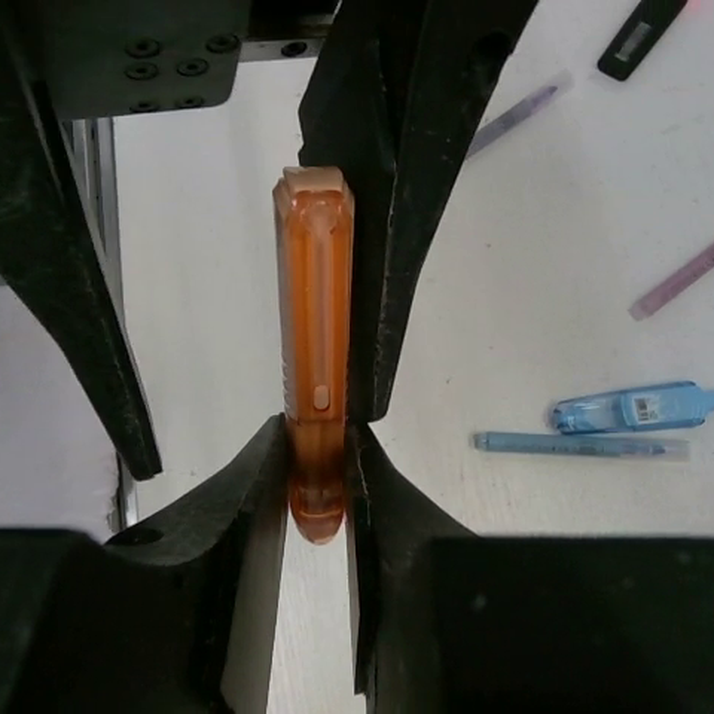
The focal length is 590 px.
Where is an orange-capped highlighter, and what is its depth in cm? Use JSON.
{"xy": [311, 197], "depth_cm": 9.8}
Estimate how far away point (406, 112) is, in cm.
8.9
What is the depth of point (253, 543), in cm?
8.0
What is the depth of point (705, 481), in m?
0.333
